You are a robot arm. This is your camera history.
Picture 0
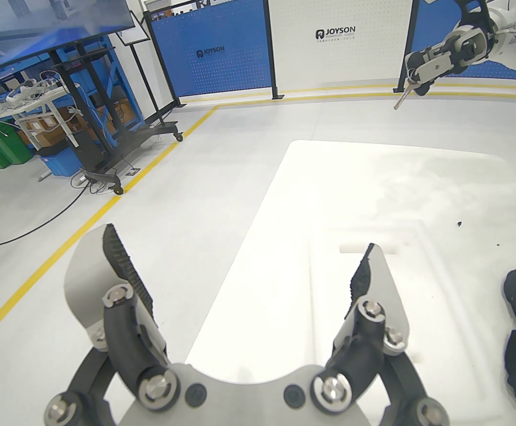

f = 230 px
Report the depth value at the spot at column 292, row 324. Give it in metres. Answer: roughly 0.33 m
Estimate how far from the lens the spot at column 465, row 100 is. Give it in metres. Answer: roughly 2.34 m
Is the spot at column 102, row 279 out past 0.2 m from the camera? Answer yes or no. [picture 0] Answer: no
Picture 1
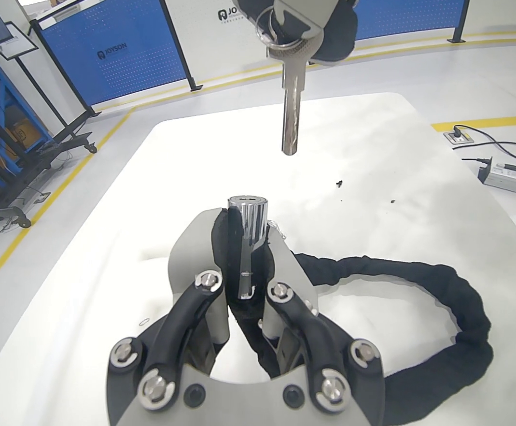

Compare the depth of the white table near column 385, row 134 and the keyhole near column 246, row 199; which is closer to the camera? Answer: the keyhole
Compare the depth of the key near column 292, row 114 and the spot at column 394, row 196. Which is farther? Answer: the spot at column 394, row 196
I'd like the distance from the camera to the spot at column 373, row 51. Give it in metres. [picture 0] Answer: roughly 2.57 m
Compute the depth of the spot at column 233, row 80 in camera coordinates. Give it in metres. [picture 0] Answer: roughly 3.21 m
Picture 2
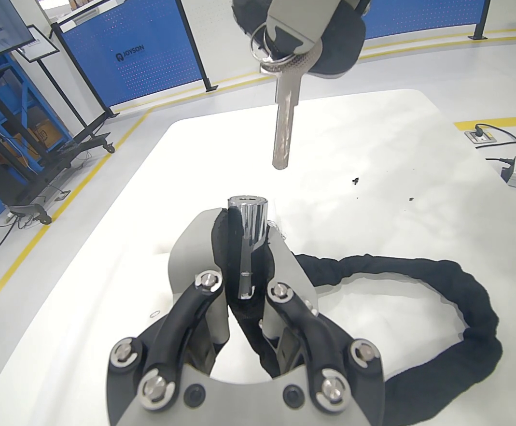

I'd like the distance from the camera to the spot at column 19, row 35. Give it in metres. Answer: roughly 1.67 m
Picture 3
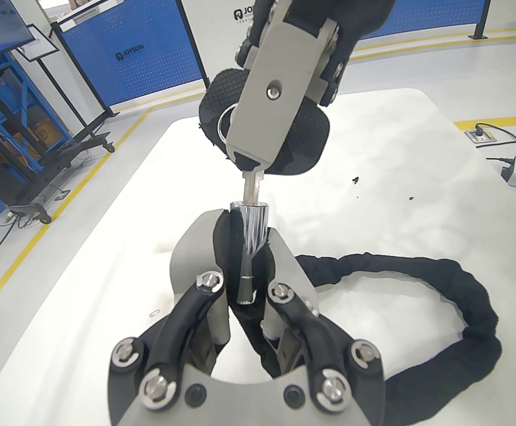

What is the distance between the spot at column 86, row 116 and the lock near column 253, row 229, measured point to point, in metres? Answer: roughly 3.81 m
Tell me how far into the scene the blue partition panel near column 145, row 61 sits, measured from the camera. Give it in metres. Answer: roughly 2.80 m
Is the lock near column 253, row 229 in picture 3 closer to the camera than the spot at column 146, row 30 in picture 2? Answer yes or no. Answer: yes
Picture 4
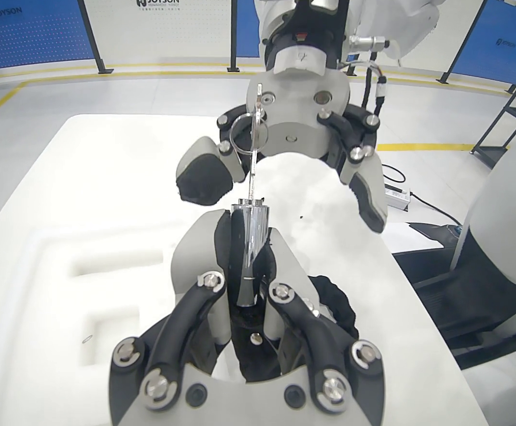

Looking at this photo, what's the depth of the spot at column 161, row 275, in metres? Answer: roughly 0.25 m
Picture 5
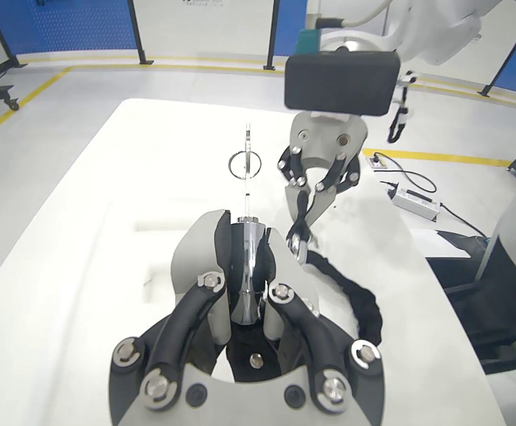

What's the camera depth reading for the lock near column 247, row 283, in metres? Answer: roughly 0.11 m
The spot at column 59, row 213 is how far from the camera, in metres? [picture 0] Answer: roughly 1.84 m
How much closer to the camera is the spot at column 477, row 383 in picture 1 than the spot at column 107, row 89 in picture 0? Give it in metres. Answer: 2.31 m
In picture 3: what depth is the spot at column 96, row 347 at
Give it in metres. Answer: roughly 0.20 m
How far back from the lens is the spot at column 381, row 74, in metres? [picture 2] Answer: roughly 2.14 m
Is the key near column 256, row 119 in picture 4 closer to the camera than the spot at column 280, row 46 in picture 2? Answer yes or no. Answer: no
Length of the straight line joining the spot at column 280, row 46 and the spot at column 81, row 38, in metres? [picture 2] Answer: roughly 3.85 m
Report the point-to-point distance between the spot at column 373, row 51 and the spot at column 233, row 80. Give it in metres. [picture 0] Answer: roughly 1.70 m
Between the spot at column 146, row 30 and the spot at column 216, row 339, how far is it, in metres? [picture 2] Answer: roughly 3.47 m
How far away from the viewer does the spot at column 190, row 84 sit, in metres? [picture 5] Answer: roughly 2.34 m
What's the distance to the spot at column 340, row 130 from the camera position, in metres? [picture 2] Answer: roughly 0.45 m
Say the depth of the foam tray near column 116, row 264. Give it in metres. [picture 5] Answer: roughly 0.25 m
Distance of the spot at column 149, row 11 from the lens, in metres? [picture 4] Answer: roughly 2.27 m
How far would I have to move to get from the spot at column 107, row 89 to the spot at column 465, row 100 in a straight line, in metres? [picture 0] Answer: roughly 3.73 m
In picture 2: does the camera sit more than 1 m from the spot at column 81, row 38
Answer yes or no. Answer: yes
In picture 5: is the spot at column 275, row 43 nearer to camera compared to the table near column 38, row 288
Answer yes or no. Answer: no
